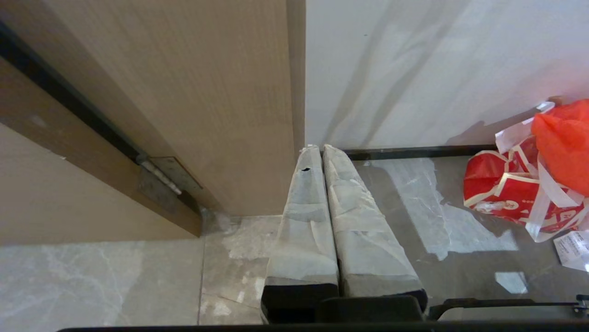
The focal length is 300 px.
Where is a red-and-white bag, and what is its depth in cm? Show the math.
Location: (514, 192)
Edge pixels: (490, 150), (551, 237)
Size in pixels = sqrt((551 - 490)^2 + (237 - 150)^2) = 106 px
Real size ≈ 22.4 cm
Depth = focal length * real size / size in pixels = 300 * 22.4 / 106 = 63.4 cm
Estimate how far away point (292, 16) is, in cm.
23.7
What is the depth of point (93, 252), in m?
0.740
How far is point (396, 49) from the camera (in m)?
0.479
